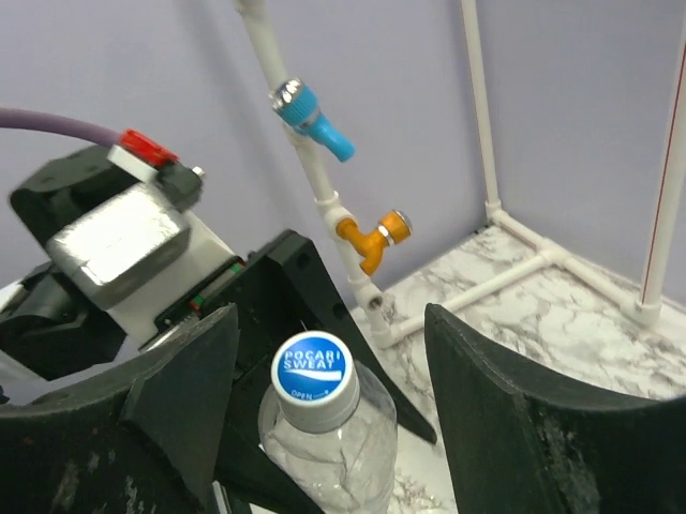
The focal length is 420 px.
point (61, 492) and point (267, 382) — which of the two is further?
point (267, 382)

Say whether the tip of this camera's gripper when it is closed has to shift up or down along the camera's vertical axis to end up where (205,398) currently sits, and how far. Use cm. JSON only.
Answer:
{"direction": "down", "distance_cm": 1.8}

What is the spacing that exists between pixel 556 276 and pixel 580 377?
0.709ft

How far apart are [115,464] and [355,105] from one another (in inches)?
27.60

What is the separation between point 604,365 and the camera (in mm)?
615

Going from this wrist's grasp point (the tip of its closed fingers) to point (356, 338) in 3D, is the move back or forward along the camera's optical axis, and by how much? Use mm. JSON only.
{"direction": "forward", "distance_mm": 63}

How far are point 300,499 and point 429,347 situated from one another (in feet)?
0.327

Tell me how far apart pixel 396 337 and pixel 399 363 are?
0.151 feet

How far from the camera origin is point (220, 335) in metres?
0.128

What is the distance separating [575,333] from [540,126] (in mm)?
349

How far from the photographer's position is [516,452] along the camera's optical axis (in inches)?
2.53

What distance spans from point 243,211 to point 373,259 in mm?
298

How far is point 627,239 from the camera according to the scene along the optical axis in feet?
2.213

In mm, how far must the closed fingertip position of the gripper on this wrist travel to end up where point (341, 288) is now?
714

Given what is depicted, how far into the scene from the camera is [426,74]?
0.739 m

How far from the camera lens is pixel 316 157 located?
0.523 meters

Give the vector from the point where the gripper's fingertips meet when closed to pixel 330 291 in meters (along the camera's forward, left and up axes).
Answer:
(0.062, 0.002, 0.004)

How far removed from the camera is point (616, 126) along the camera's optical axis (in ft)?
1.931

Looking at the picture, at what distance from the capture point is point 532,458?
5.9 cm

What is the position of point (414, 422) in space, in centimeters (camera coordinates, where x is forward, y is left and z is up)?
(20.9, -3.4, -8.1)

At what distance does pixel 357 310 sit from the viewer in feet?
2.805

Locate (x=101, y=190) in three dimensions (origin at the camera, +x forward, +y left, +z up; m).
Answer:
(0.205, 0.120, 0.034)

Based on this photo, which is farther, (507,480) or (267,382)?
(267,382)

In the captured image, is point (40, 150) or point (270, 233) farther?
point (270, 233)

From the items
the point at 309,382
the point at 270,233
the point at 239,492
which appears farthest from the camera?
the point at 270,233

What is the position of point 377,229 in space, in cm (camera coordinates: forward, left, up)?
(50.6, -3.8, 3.6)

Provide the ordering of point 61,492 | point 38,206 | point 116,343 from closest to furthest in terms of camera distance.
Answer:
point 61,492 → point 38,206 → point 116,343
